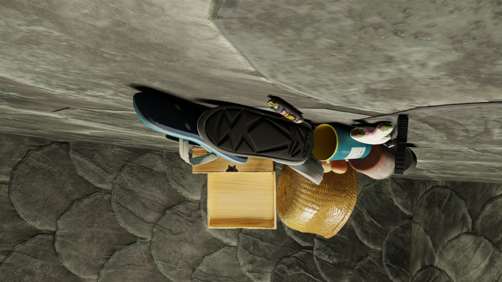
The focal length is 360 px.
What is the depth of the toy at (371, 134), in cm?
71.2
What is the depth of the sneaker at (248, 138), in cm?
73.5
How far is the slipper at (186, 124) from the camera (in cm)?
69.1
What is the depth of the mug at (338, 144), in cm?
77.3
